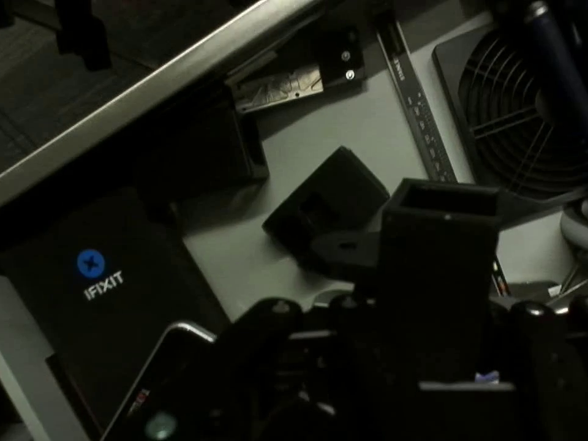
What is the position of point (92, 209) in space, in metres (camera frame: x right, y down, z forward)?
(-0.147, -0.008, 0.334)

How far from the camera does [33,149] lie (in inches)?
48.62

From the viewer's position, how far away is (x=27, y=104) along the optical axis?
121.5 cm

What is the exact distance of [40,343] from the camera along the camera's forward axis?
0.37 m

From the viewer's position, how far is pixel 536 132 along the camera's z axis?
287 millimetres

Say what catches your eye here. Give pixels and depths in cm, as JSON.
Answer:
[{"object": "iFixit box", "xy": [106, 288], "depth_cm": 34.1}, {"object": "squat black block", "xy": [338, 190], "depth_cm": 28.5}, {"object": "fan", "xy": [511, 111], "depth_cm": 28.8}, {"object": "ruler", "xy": [414, 104], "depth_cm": 30.9}]

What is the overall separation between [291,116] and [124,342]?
212mm

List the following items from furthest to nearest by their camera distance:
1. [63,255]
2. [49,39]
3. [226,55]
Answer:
[49,39], [63,255], [226,55]

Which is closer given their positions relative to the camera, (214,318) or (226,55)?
(226,55)

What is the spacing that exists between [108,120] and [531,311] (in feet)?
0.80

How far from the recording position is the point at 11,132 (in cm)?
124.0

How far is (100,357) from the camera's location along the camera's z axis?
1.151 ft

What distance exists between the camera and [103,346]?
0.35 m

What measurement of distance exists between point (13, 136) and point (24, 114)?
70mm

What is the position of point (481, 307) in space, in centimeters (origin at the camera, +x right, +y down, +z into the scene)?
(5.2, 2.4, 12.2)

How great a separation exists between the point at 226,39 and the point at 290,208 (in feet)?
0.35

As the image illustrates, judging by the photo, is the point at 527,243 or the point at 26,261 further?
the point at 26,261

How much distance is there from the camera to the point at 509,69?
0.28 m
